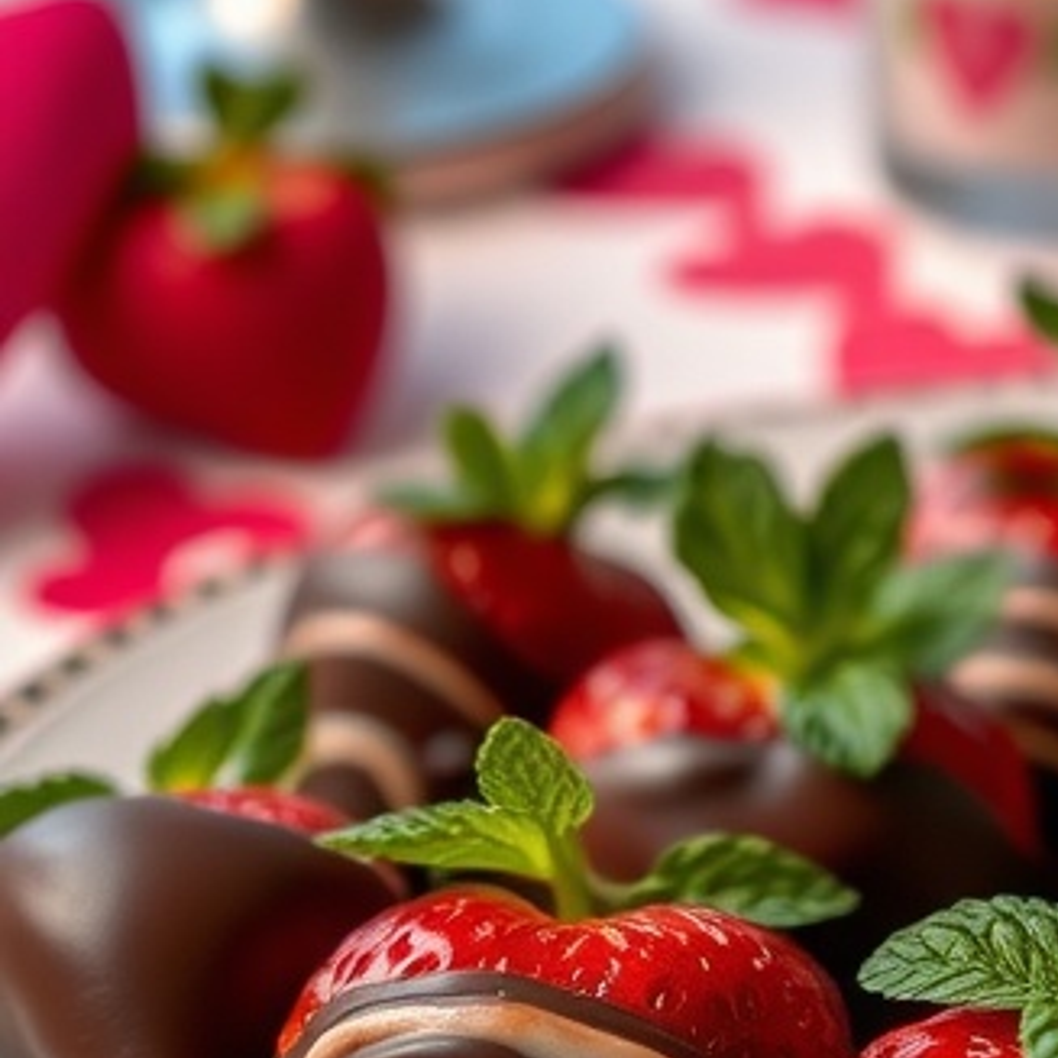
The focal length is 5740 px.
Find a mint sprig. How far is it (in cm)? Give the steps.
Pixel: (558, 855)
Opposite edges: (334, 826), (849, 901)
Apparent span = √((849 - 334)² + (901 - 826)²) = 520 px
Actual span ≈ 4.1 cm
Distance = focal length · actual span / apparent span = 5740 · 4.1 / 520 = 45.3 cm
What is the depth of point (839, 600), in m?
0.49
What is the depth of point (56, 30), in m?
0.59
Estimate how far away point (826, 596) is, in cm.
49.1
